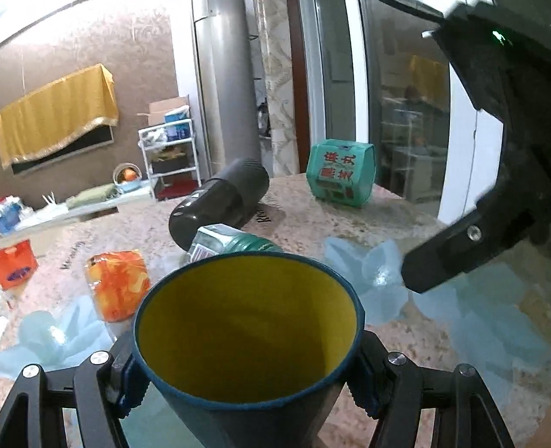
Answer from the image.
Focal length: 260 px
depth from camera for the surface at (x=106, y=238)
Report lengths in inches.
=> Around 14.7 inches
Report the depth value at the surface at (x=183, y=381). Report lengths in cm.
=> Around 9.5 centimeters
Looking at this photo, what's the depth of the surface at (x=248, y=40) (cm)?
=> Around 136.5 centimeters
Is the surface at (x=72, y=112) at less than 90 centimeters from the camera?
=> No
